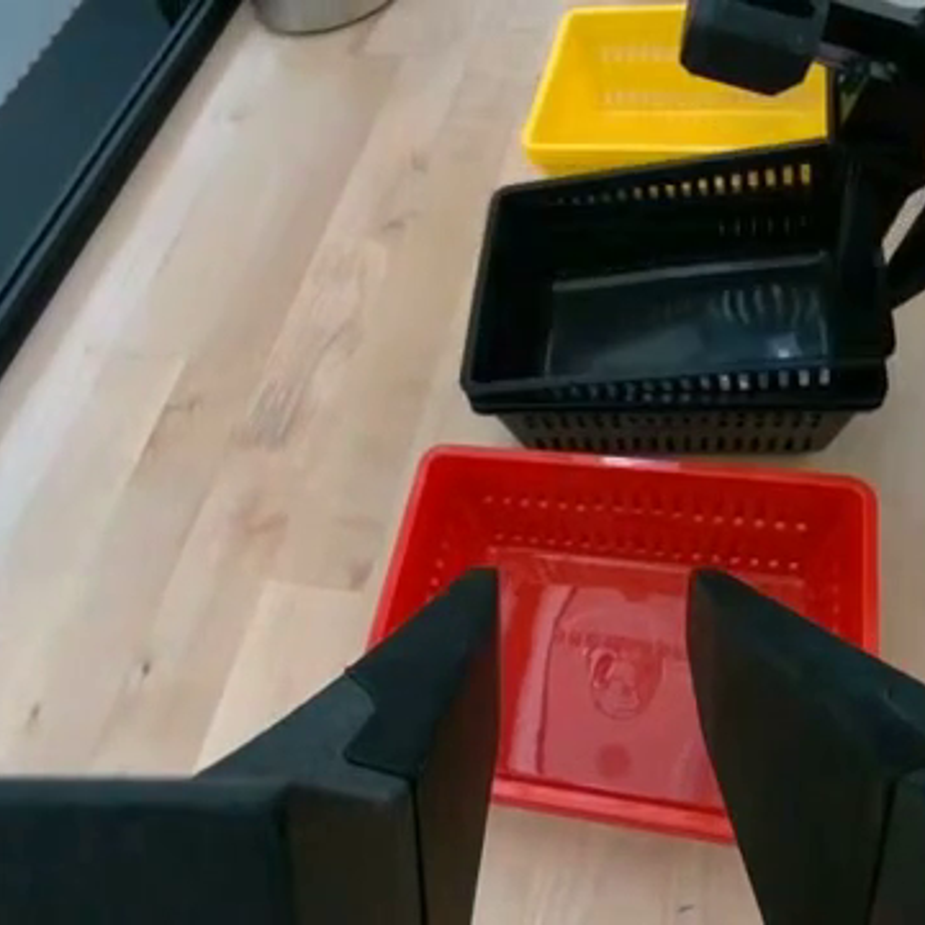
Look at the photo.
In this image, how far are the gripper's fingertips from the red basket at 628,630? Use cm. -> About 21.2cm straight-line.
